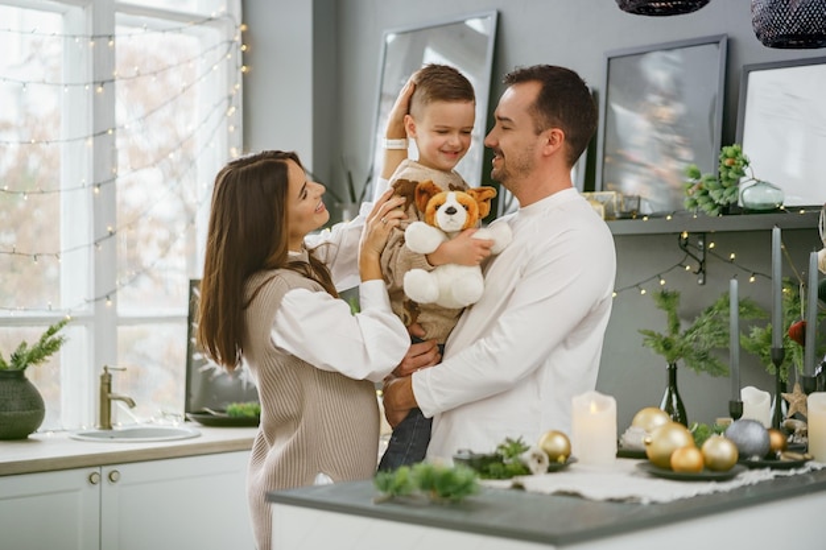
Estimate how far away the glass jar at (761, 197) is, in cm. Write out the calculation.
Opposite edges: (738, 195), (784, 195)
Actual size ≈ 14.3 cm
Size in the image = 784 − 738 = 46 px
Focal length ≈ 1270 px
Depth = focal length × actual size / size in the image = 1270 × 14.3 / 46 = 394.8 cm
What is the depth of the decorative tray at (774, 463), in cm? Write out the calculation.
Opposite edges: (739, 463), (805, 463)
Actual size ≈ 11.7 cm
Size in the image = 805 − 739 = 66 px
Depth = focal length × actual size / size in the image = 1270 × 11.7 / 66 = 225.1 cm
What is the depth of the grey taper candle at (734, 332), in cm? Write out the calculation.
Opposite edges: (733, 278), (735, 401)
Actual size ≈ 24.2 cm
Size in the image = √((735 − 733)² + (401 − 278)²) = 123 px
Depth = focal length × actual size / size in the image = 1270 × 24.2 / 123 = 249.9 cm
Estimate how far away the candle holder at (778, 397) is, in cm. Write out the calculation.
Opposite edges: (777, 347), (777, 429)
Actual size ≈ 17.8 cm
Size in the image = 429 − 347 = 82 px
Depth = focal length × actual size / size in the image = 1270 × 17.8 / 82 = 275.7 cm
